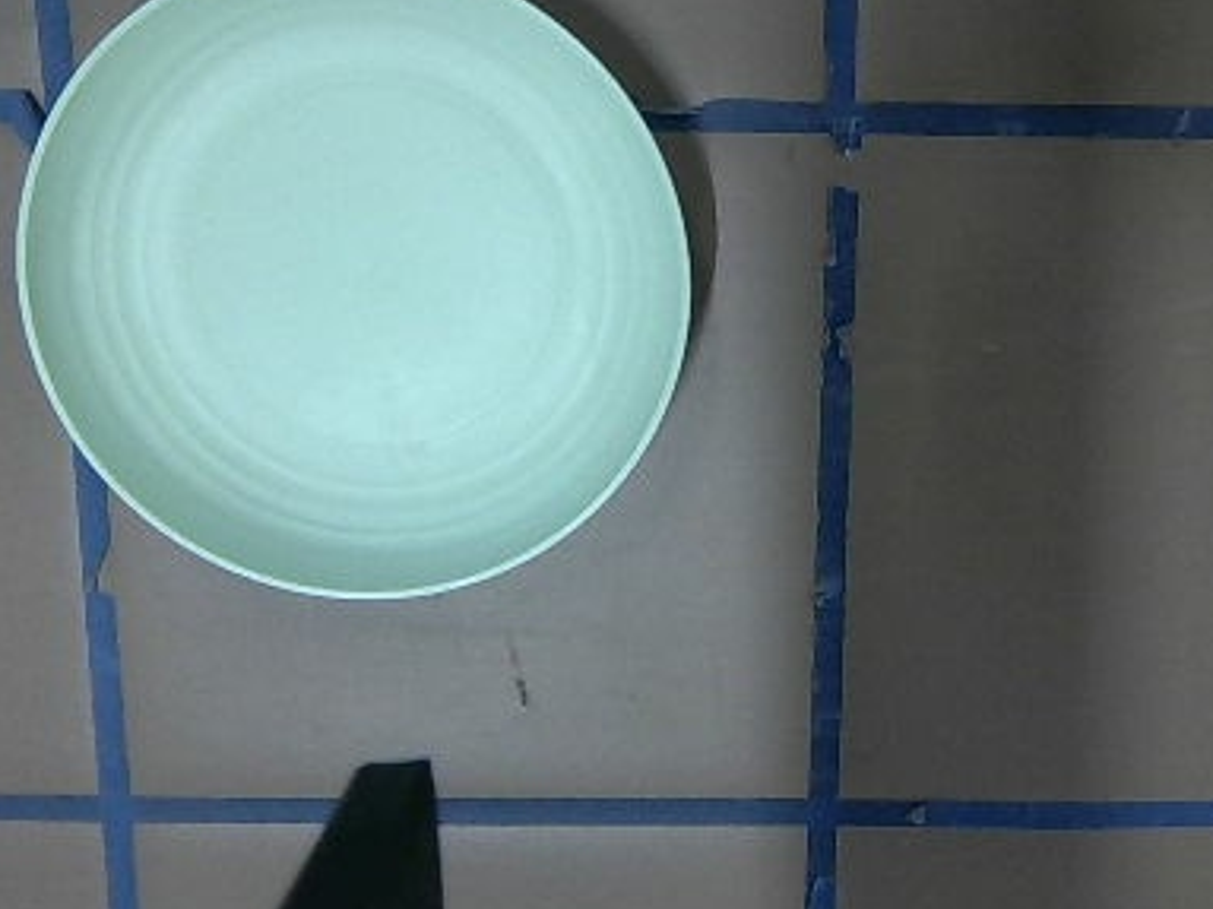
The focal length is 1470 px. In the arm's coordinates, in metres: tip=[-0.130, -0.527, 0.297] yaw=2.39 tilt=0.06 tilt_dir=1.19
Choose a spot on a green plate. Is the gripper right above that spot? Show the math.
Green plate: pixel (356, 261)
Where the gripper would land: (787, 285)
Error right in the picture ≈ -0.135 m
Error up in the picture ≈ 0.012 m
Picture right, in the arm's axes = (cos(yaw), sin(yaw)) = (cos(2.39), sin(2.39)) = (-0.731, 0.683)
Picture up, in the arm's axes = (-sin(yaw), cos(yaw)) = (-0.683, -0.731)
Move = error right × picture right + error up × picture up = -0.135 × (-0.731, 0.683) + 0.012 × (-0.683, -0.731) = (0.090, -0.101) m
Target = tip + move = (-0.130, -0.527) + (0.090, -0.101) = (-0.040, -0.628) m
Distance to move = √(0.090² + (-0.101)²) = 0.135 m
Lined up (within 0.02 m)? 0.135 ≥ 0.02, so no
